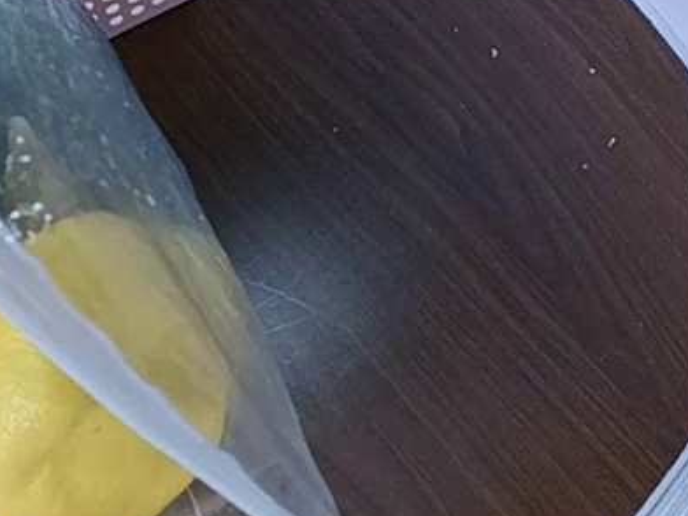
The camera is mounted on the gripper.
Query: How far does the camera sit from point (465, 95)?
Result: roughly 40 cm
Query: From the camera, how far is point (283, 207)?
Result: roughly 36 cm
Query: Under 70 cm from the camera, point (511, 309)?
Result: yes
